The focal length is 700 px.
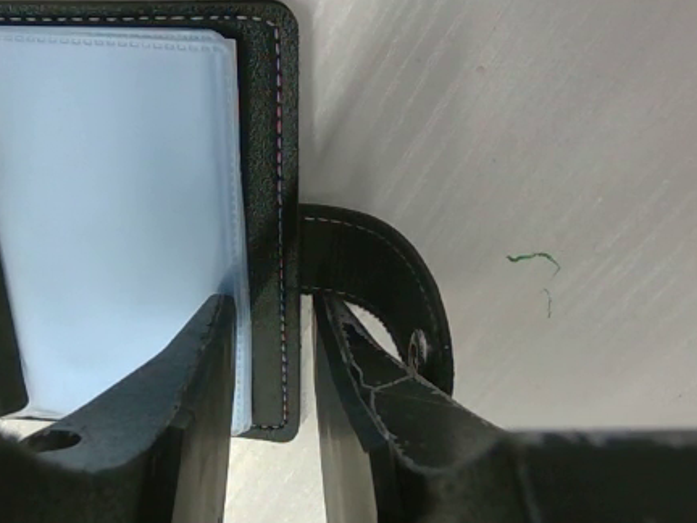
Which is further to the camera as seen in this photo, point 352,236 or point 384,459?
point 352,236

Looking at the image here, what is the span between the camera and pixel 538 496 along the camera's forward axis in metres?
0.034

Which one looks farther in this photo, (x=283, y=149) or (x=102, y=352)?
(x=102, y=352)

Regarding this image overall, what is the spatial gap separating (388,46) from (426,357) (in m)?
0.066

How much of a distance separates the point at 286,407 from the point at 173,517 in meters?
0.098

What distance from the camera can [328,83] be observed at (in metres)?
0.128

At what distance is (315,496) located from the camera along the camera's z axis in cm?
18.5

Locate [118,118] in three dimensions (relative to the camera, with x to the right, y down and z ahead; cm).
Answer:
(-4.3, -2.7, 12.6)

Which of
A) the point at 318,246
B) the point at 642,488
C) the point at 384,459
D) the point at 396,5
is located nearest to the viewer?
the point at 642,488

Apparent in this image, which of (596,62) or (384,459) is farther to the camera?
(596,62)

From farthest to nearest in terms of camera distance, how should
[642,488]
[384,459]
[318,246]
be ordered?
[318,246], [384,459], [642,488]

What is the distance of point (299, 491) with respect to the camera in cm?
18.4

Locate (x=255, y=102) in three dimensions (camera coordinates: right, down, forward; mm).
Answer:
(-17, -29, 126)

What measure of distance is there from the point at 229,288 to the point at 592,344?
0.261 feet

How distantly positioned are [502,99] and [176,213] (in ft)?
0.215

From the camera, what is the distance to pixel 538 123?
0.434 feet

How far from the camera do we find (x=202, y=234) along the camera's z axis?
13.8 centimetres

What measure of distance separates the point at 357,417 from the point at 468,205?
68 mm

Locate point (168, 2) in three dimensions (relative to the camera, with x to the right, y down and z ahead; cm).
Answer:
(-3.2, -4.6, 12.0)

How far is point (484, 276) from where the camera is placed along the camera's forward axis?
150 millimetres

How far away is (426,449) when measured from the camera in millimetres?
73

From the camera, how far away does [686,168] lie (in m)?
0.137

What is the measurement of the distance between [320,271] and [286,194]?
19mm
